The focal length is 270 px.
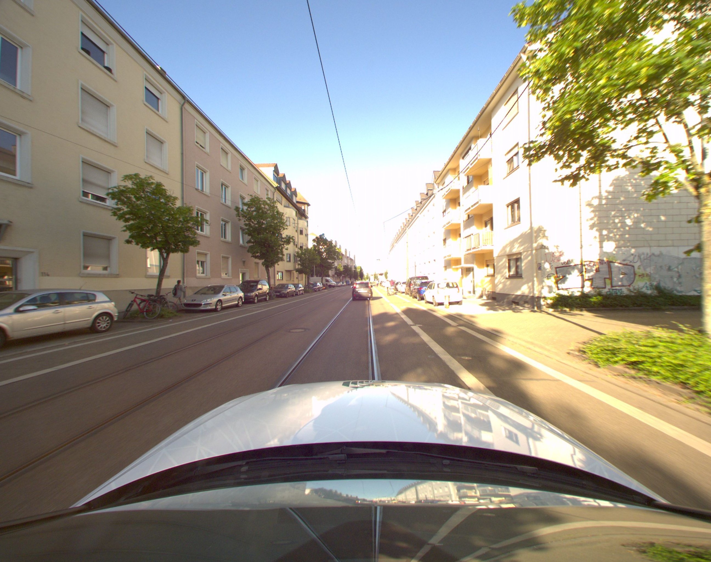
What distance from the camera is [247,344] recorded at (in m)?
6.64

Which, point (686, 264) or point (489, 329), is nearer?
point (489, 329)

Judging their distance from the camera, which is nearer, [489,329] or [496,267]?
[489,329]

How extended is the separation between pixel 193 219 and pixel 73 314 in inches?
254

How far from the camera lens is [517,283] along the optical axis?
13.8 meters

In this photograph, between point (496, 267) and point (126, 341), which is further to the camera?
point (496, 267)

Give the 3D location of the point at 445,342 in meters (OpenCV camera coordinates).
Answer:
(2.05, 1.51, 6.41)

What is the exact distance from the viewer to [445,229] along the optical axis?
25869 millimetres

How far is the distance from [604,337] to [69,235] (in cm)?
1801

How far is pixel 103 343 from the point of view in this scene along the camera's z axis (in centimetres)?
711

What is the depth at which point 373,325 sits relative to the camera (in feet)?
29.7

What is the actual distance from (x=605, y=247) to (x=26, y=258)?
2297 centimetres

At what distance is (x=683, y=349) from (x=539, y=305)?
8.97m

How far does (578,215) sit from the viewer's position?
1170cm

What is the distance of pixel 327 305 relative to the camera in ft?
55.1

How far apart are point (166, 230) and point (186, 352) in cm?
971

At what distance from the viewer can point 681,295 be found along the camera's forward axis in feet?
37.2

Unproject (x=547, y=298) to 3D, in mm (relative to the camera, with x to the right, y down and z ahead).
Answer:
(8298, 819, 11834)

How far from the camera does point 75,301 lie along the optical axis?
8568mm

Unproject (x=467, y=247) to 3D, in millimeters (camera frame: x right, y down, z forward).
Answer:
(7467, -2230, 18601)

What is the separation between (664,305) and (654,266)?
1714 millimetres

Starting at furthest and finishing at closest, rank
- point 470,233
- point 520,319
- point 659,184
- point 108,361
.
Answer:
point 470,233 > point 520,319 > point 108,361 > point 659,184

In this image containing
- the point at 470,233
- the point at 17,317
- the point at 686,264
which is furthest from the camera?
the point at 470,233
